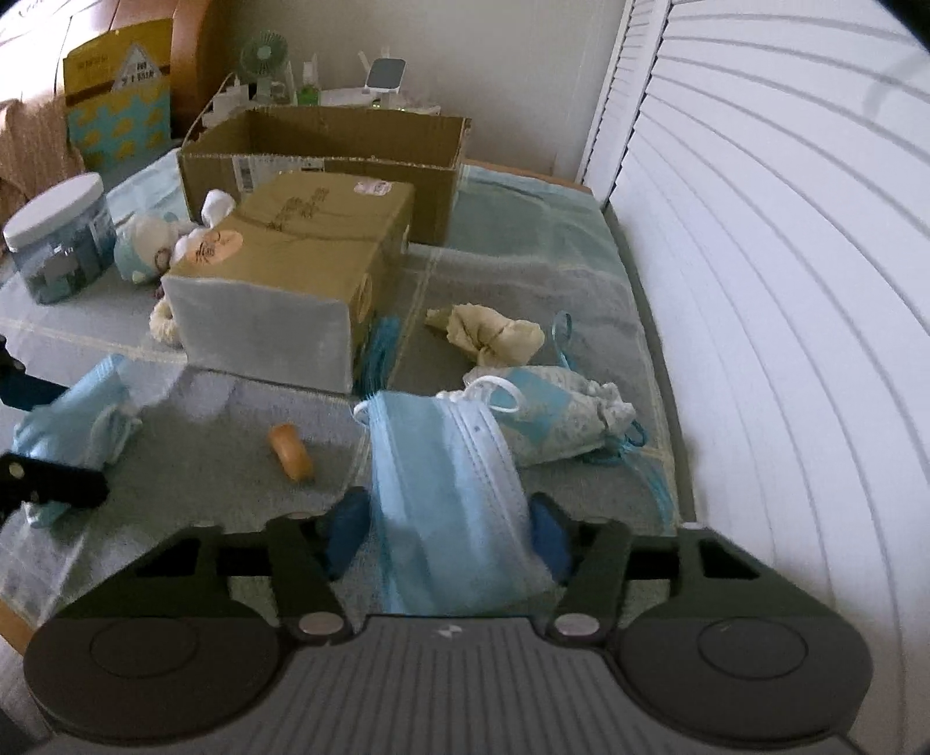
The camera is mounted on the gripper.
Edge to edge, how wide is the cream cloth at pixel <488, 331>? (in m)
The width of the cream cloth at pixel <488, 331> is 0.03 m.
What's the camera's distance to the patterned pouch at pixel <558, 418>? (in m)
The patterned pouch at pixel <558, 418> sits 0.18 m from the camera.
how far between the cream cloth at pixel <488, 331> and the patterned pouch at pixel <558, 418>
(in m)
distance from the cream cloth at pixel <488, 331> to the patterned pouch at pixel <558, 418> is roughly 0.06 m
